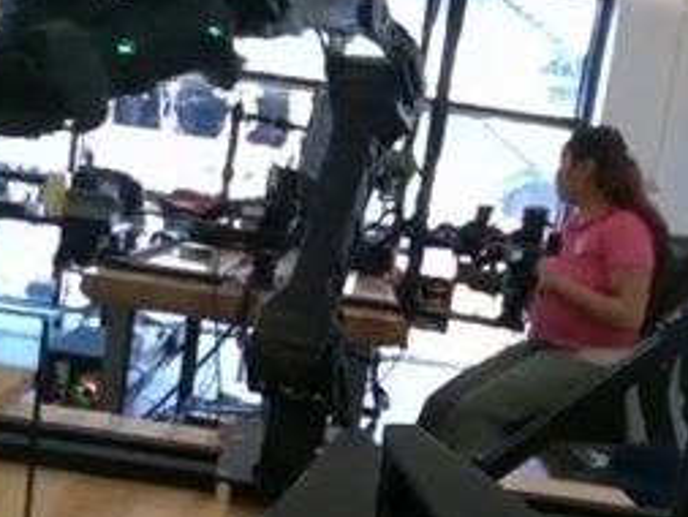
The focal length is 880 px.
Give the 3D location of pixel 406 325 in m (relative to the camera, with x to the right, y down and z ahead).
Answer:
(0.149, 0.166, 2.172)

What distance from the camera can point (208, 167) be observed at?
3737 millimetres

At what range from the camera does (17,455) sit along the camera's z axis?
75.9cm

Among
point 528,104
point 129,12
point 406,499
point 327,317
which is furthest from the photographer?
point 528,104

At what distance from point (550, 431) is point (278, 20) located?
1.393 feet

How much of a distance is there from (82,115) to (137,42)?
0.080 meters

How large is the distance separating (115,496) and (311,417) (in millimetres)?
181

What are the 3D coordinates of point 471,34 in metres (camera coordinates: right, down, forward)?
(0.590, -1.045, 4.240)

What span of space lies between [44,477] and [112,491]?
0.064 meters

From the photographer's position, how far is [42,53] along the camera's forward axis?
0.445 m

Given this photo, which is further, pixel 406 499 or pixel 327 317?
pixel 327 317

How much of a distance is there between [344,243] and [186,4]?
0.301 m

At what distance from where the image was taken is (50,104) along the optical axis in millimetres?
463

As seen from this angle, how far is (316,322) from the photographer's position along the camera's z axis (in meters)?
0.751

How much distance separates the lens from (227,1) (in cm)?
56.6

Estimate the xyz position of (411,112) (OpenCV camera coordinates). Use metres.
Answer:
(0.060, -0.132, 0.821)

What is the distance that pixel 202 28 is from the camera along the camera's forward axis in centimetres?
53.3

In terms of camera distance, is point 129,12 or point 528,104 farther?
point 528,104

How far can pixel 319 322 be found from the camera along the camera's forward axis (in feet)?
2.465

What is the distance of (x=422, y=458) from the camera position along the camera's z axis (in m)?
0.094

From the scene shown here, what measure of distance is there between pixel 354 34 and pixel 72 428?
45.2cm

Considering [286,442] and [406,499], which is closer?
[406,499]

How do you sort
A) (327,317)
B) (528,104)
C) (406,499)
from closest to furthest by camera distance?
(406,499)
(327,317)
(528,104)
